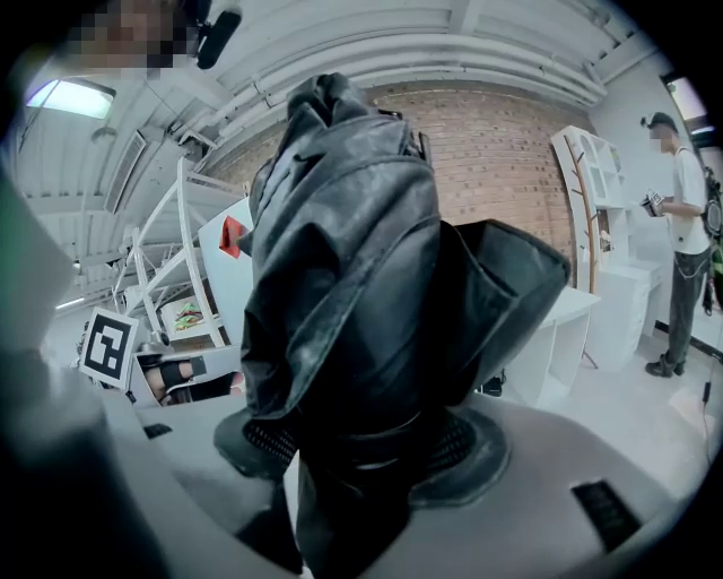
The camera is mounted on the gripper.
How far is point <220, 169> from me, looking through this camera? 111.5 centimeters.
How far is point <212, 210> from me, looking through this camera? 98.8 centimeters.
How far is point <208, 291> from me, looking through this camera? 72.3 centimeters.
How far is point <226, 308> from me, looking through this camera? 68.8 centimeters.
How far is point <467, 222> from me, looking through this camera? 100.7 centimeters.
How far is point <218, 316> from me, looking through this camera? 70.8 centimeters.
